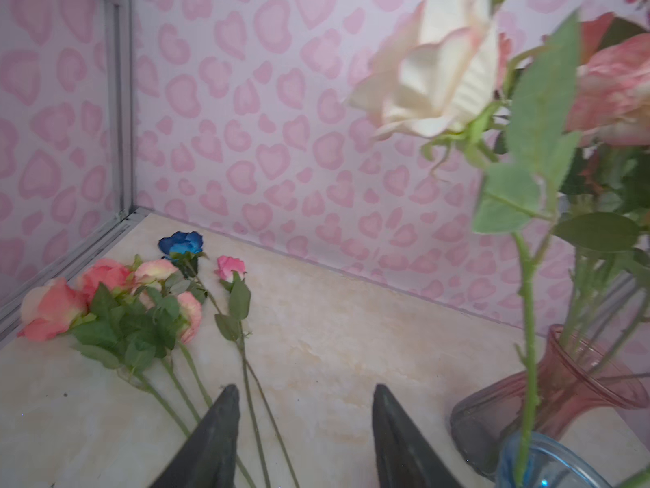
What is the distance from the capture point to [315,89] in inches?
20.23

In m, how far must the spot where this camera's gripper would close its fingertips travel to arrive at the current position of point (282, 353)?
0.371

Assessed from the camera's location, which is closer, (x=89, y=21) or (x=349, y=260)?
(x=89, y=21)

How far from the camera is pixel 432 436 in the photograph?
1.430 feet

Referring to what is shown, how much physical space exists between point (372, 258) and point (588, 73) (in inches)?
20.64

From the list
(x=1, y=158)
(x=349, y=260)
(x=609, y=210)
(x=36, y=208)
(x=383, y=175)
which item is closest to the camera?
(x=609, y=210)

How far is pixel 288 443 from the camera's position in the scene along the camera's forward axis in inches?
13.57

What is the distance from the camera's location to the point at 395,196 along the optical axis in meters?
0.625

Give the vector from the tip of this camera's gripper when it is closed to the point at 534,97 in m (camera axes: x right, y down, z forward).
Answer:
(0.100, -0.111, 0.034)

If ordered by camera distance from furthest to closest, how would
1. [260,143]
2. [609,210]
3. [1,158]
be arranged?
[260,143] > [1,158] > [609,210]

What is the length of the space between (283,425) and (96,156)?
552 mm

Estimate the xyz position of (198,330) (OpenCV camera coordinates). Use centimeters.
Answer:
(-19.9, 12.7, 41.5)

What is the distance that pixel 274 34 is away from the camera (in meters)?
0.470

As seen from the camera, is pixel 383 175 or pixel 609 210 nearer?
pixel 609 210

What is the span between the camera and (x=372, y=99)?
129 mm

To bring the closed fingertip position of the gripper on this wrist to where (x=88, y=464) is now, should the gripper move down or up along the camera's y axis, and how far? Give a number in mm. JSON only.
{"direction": "down", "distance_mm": 157}

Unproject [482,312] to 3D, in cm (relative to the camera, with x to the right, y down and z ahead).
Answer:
(43.6, 18.0, 79.9)

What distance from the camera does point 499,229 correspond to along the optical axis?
5.73 inches

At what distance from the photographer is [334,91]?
0.518 meters

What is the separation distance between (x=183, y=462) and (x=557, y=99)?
18.7 cm

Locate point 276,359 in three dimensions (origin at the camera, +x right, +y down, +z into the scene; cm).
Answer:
(-7.9, 17.1, 42.9)

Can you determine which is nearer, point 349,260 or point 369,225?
point 369,225

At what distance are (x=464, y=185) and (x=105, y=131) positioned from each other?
73.7 centimetres

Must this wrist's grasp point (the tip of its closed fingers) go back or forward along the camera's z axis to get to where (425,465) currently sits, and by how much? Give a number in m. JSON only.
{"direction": "back", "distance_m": 0.031}

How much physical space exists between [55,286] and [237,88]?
41.4 cm

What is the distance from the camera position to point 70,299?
32.5 cm

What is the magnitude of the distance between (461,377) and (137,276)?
1.974ft
